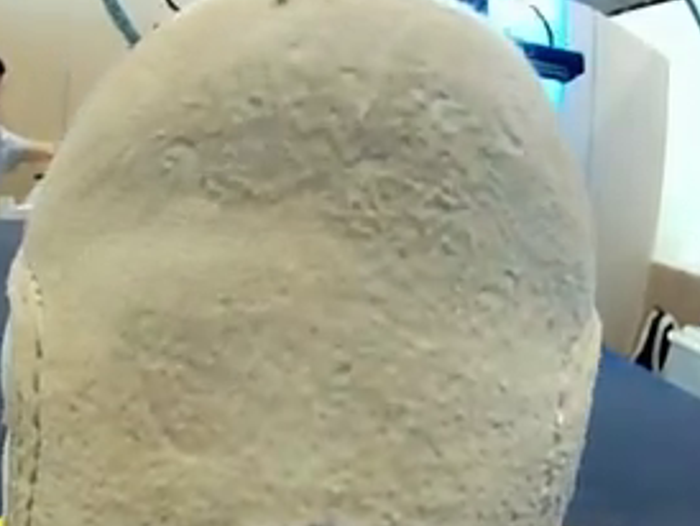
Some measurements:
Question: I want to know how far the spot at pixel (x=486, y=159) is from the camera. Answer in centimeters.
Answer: 5.4 cm.

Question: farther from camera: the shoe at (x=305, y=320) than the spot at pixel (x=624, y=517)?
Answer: No.

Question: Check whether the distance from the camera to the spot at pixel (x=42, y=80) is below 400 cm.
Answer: Yes.

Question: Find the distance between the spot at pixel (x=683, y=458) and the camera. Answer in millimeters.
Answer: 224 mm.

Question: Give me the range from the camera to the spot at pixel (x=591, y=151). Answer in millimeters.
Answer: 2420 mm.

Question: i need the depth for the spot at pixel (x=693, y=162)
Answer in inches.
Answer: 107.8 in.

